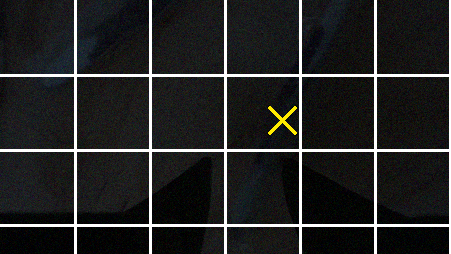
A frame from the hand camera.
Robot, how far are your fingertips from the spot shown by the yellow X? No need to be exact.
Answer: 3 cm
